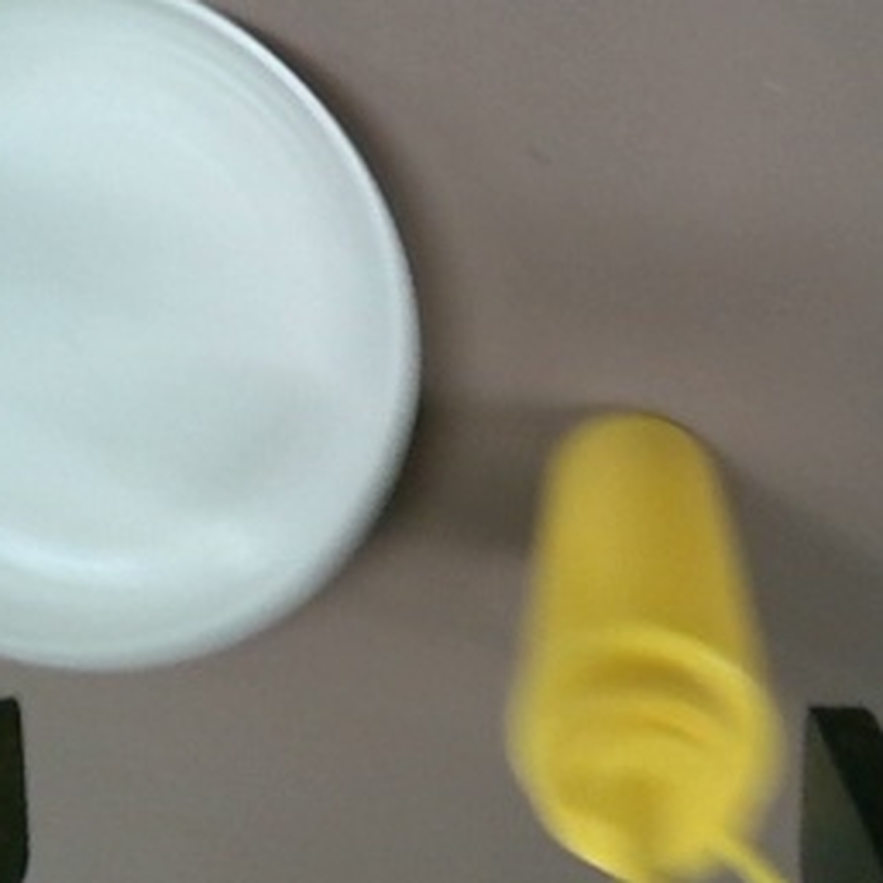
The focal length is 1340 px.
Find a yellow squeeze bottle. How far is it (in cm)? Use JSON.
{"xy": [647, 726], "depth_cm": 24.1}
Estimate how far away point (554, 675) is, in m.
0.259
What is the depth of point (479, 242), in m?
0.374
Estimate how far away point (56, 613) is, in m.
0.390
